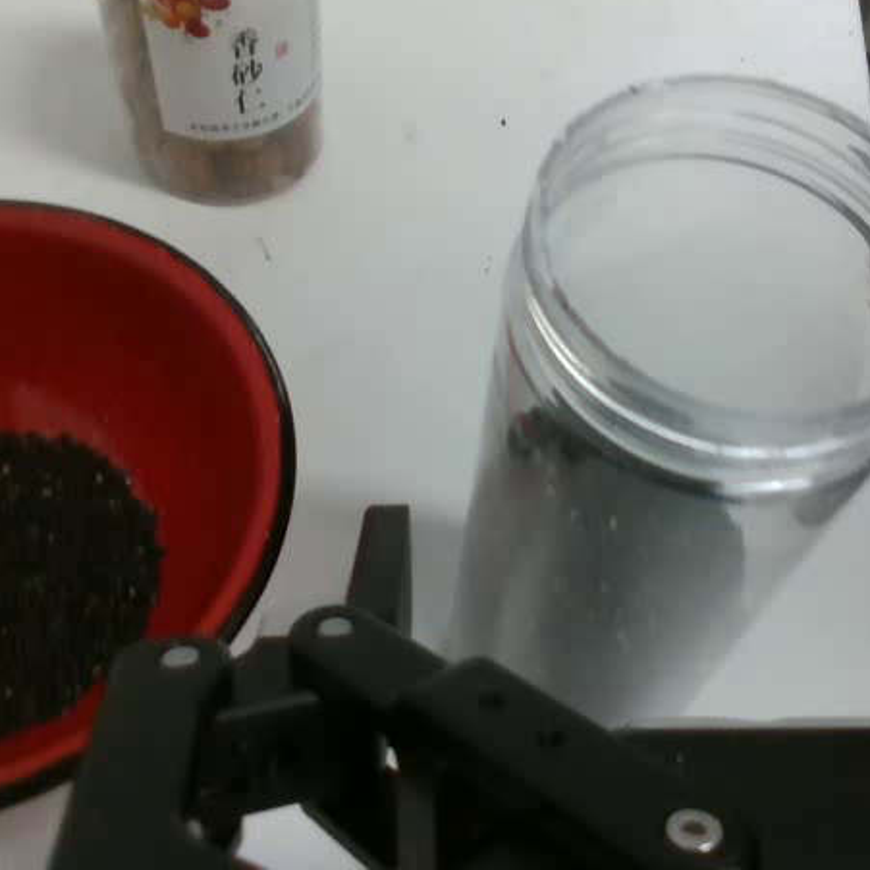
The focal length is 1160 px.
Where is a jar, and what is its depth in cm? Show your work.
Position in the image: (211, 22)
Endpoints: (118, 73), (319, 73)
Apparent size = 319 − 118 = 201 px
Actual size ≈ 5.9 cm
Depth = focal length × actual size / apparent size = 1160 × 5.9 / 201 = 34.0 cm
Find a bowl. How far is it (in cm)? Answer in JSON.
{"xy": [18, 319], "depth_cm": 31.7}
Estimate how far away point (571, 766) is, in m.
0.102
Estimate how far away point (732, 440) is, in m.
0.152
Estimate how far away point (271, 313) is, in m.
0.366
